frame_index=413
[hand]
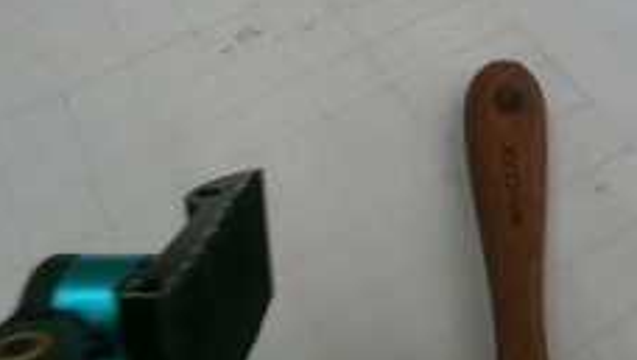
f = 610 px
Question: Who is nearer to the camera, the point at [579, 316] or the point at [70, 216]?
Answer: the point at [579, 316]

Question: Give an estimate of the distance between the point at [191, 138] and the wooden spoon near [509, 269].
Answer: 0.107 m

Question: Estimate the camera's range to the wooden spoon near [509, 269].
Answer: 0.143 m

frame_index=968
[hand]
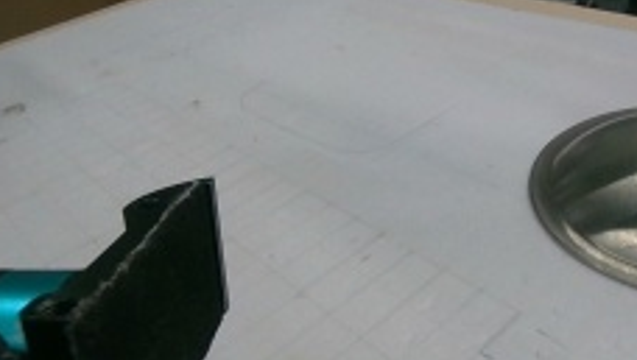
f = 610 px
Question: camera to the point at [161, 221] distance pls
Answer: 0.082 m

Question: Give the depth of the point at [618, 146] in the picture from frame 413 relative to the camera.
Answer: 0.166 m

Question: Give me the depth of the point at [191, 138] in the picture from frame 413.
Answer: 0.197 m

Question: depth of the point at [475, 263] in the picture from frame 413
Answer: 0.157 m

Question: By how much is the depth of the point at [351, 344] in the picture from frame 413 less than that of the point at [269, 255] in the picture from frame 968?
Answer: 0.130 m

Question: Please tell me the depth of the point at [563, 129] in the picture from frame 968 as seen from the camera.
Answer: 0.317 m

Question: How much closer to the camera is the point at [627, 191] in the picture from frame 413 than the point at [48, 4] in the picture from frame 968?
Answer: 1.728 m

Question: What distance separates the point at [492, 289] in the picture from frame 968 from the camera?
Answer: 0.234 m

